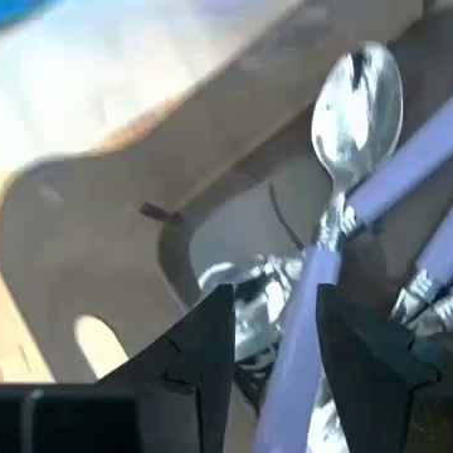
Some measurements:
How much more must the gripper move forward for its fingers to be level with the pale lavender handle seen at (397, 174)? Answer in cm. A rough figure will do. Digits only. 6
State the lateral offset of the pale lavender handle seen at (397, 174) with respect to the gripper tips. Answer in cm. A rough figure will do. right by 5
